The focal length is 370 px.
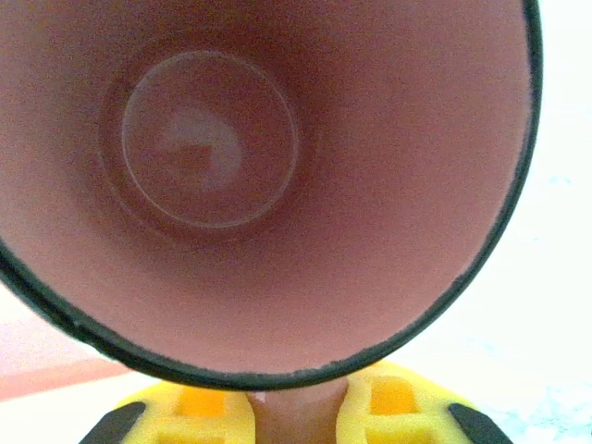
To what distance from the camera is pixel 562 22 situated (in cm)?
23.1

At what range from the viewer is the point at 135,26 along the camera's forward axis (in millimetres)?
104

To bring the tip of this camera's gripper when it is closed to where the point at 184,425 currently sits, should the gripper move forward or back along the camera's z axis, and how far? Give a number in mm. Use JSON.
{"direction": "back", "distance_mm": 36}

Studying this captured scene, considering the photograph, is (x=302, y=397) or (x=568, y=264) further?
(x=568, y=264)

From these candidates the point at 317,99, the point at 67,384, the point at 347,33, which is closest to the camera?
the point at 347,33

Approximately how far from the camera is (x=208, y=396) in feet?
0.220

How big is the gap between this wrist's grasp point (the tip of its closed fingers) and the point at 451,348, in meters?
0.209

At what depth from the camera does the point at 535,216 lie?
25.5 centimetres

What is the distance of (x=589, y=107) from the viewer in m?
0.247

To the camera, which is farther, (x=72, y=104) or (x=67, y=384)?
(x=67, y=384)

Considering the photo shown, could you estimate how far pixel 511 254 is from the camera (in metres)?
0.257

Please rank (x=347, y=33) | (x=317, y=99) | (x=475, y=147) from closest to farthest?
(x=475, y=147)
(x=347, y=33)
(x=317, y=99)

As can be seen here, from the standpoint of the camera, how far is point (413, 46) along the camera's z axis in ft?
0.239

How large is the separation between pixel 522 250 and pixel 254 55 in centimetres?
23.0

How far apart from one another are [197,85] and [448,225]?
116mm

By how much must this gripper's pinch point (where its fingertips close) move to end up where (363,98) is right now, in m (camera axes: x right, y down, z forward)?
(0.017, -0.069, 0.002)

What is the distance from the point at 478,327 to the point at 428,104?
0.238m

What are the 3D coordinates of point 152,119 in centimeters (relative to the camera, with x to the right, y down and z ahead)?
(-5.6, -4.1, 14.1)

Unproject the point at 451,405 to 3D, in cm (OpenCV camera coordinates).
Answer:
(2.7, 3.1, 6.2)

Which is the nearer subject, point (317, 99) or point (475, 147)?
point (475, 147)

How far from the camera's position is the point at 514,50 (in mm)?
58

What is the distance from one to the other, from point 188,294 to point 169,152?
8.8 centimetres

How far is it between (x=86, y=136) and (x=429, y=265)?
3.93 inches

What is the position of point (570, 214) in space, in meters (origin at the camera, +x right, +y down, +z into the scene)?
(0.198, -0.008, 0.260)

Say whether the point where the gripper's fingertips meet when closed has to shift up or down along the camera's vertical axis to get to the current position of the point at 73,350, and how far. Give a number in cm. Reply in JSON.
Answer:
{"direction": "down", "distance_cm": 3.6}

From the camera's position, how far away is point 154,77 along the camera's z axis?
138 mm
